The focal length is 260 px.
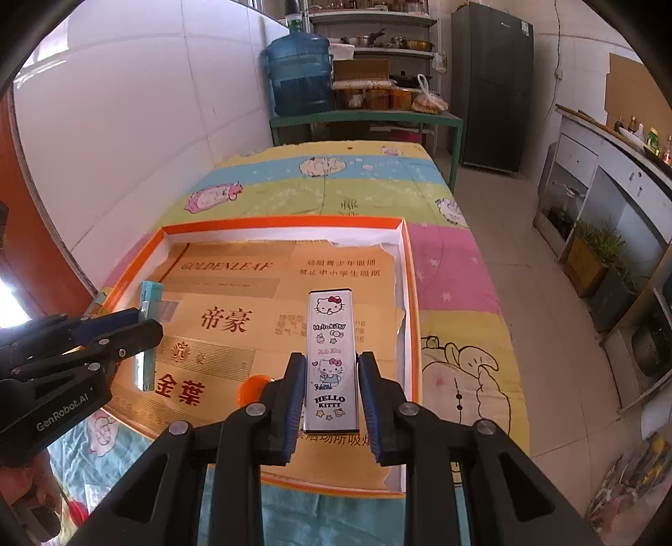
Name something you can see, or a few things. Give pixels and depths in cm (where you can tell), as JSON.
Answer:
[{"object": "white wall", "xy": [126, 126]}, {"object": "white Hello Kitty lighter", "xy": [331, 357], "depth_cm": 12.3}, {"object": "cartoon-print cloth", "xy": [328, 177], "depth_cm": 39.9}, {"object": "water jug", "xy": [300, 76]}]

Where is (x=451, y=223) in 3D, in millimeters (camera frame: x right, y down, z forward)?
(146, -87, 289)

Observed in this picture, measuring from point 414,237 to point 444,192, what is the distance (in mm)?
144

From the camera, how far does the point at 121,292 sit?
21.8cm

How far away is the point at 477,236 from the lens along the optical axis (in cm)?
111.9

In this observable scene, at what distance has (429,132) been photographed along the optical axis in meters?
1.676

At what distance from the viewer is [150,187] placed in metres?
0.358

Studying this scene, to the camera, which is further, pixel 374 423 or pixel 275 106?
pixel 275 106

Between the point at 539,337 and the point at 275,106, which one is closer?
the point at 539,337

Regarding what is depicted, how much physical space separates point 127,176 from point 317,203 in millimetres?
338

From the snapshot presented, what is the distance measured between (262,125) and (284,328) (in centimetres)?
96.4

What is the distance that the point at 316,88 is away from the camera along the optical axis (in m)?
0.828

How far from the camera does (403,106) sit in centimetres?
86.3

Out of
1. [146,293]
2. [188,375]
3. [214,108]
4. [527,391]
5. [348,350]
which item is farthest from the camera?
[527,391]

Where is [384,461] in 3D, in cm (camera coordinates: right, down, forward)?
(1.5, 5.1, 6.5)

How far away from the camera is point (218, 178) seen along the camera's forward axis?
467mm

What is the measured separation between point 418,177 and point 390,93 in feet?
2.617

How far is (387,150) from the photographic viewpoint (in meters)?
0.490
